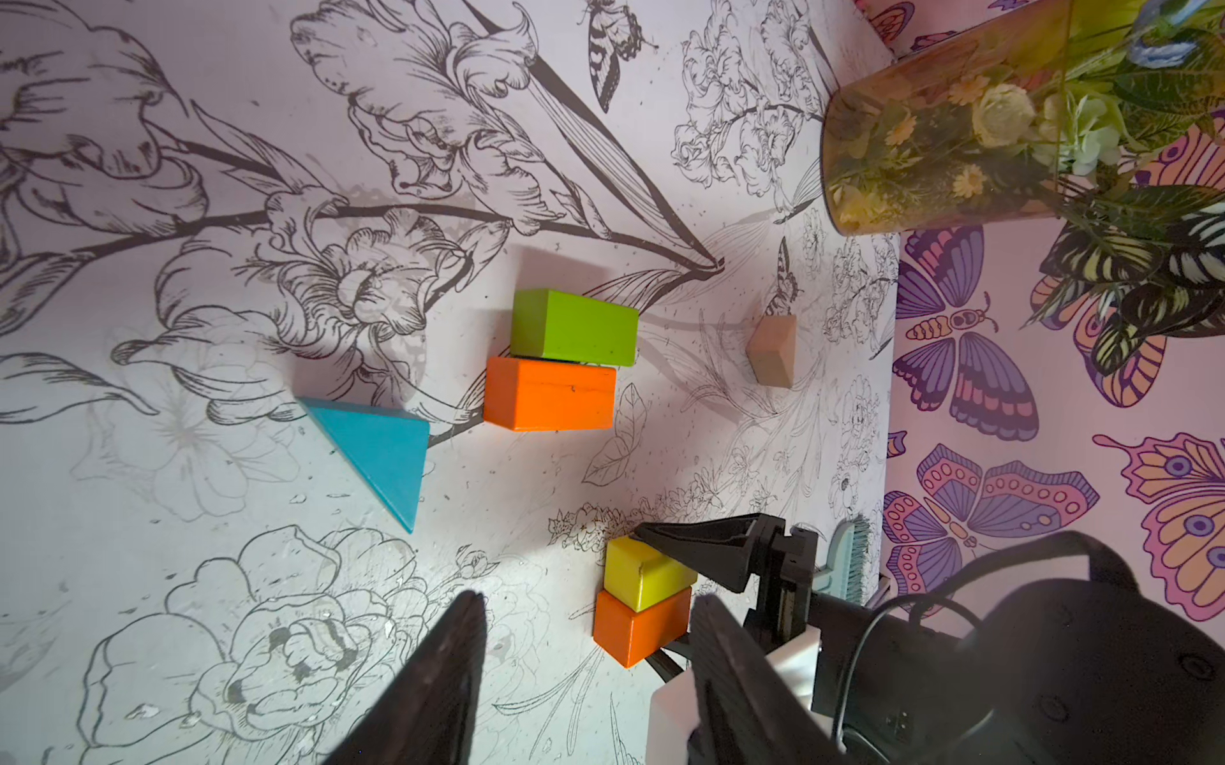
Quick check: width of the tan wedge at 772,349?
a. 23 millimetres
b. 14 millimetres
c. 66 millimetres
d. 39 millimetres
d
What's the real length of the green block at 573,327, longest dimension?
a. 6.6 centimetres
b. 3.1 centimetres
a
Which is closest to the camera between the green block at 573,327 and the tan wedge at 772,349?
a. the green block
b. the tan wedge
a
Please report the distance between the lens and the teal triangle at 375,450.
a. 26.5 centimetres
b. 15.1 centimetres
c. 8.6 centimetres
b
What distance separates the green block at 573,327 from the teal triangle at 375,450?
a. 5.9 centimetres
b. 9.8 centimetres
b
